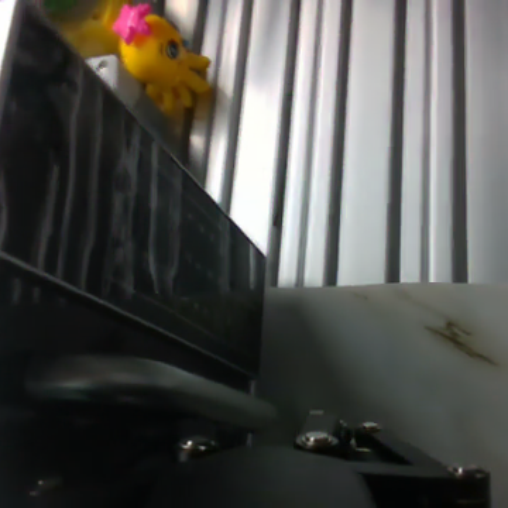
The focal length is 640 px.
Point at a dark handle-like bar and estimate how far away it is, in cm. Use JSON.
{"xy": [150, 388], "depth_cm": 20.0}
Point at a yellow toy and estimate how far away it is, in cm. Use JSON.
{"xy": [155, 57], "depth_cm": 45.8}
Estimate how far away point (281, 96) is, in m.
0.47
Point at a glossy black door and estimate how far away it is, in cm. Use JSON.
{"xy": [106, 242], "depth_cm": 22.1}
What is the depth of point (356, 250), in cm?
41.2
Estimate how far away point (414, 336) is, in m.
0.38
